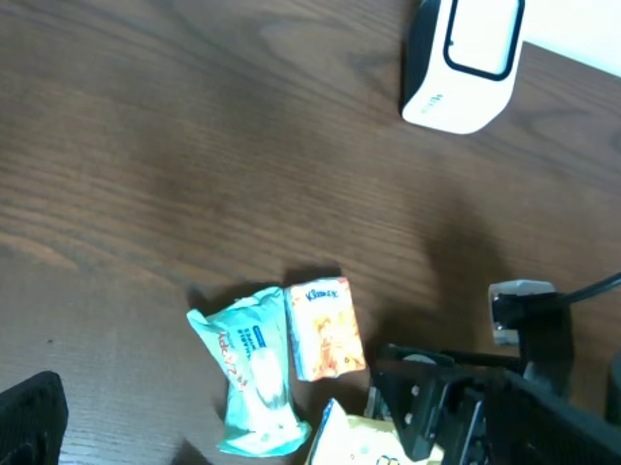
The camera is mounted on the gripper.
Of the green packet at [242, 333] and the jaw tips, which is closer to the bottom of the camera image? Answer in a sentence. The jaw tips are nearer the bottom of the camera image than the green packet at [242, 333].
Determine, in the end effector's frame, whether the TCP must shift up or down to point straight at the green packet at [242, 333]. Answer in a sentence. In the gripper frame, the vertical direction toward the green packet at [242, 333] is down.
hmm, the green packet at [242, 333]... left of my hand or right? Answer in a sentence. To reach the green packet at [242, 333], the hand has to go left.
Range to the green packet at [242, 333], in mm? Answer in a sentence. The estimated depth of the green packet at [242, 333] from the camera is 316 mm.
